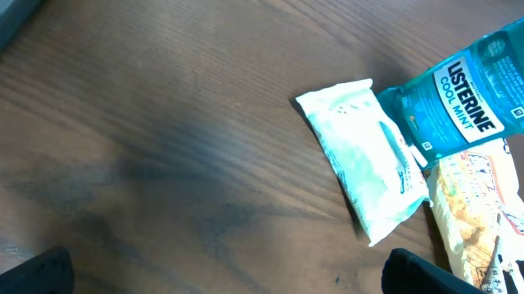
> To list the white wipes pack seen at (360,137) ahead of the teal mouthwash bottle seen at (471,101) when naming things across the image from one edge to the other, which edge, right or left, do you begin at?
Left
> A box must be placed so both the teal mouthwash bottle seen at (471,101) and the white wipes pack are to its right in the image. Which one should it sit just beside, the teal mouthwash bottle seen at (471,101) or the white wipes pack?
The white wipes pack
